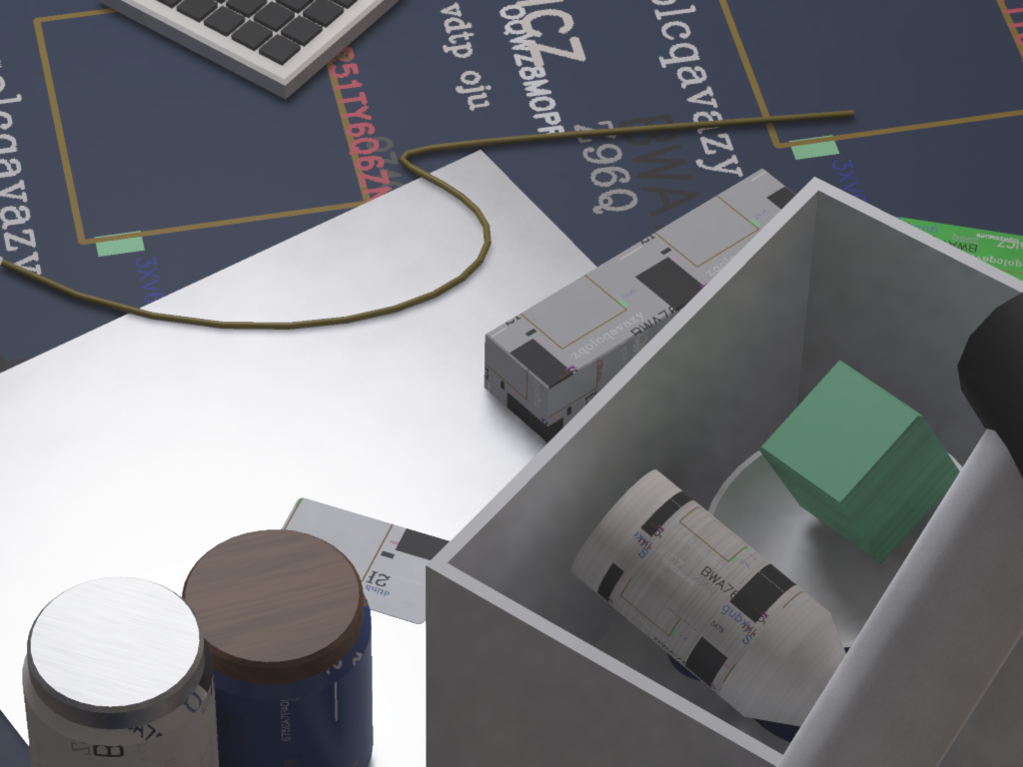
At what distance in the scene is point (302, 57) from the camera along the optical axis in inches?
86.49

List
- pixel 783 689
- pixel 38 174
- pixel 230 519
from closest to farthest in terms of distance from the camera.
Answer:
pixel 783 689 < pixel 230 519 < pixel 38 174

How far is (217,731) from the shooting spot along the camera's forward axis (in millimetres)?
1821

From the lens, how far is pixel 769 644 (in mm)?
1744

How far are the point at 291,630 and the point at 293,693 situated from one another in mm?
28

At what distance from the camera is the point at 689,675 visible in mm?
1886

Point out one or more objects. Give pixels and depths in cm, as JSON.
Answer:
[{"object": "block", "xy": [860, 461], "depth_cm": 179.5}]

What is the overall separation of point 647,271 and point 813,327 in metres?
0.117

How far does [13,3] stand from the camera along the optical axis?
2.244 metres

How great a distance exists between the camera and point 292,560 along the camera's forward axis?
1.823 m

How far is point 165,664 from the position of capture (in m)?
1.725

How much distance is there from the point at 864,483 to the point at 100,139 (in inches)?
22.01

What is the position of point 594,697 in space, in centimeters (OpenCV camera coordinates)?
(3.5, 13.2, 172.5)

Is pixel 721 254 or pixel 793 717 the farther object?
pixel 721 254

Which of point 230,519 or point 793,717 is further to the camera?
point 230,519

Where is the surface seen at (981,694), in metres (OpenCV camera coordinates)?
(0.162, 0.107, 1.410)

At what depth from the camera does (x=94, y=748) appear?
172.2 centimetres

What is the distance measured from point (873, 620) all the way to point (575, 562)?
0.378 meters
